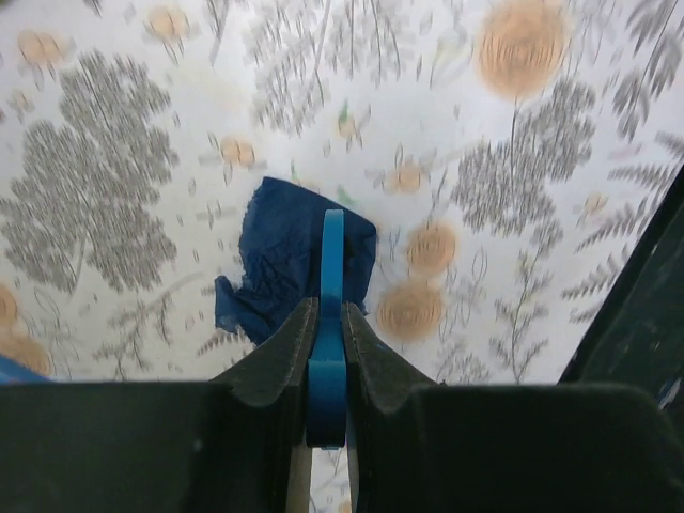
[request] closer one? pixel (202, 313) / pixel (180, 30)
[reply] Pixel (180, 30).
[request] closer one? pixel (31, 367) / pixel (535, 41)
[reply] Pixel (535, 41).
[request] Compute the depth of pixel (245, 343) in camera coordinates. Answer in m.
[reply] 0.251 m.
[request] Can you tell if pixel (228, 351) is more than 0.14 m away from the camera? Answer yes or no.
[reply] Yes.
[request] Length of the straight line joining pixel (250, 251) and pixel (228, 351)? Answer in m.
[reply] 0.069 m.
[request] What is the depth value of pixel (250, 251)? Answer in m.
[reply] 0.223 m.
[request] Checking: how far is pixel (535, 41) from pixel (180, 30)? Answer in m.
[reply] 0.163 m.
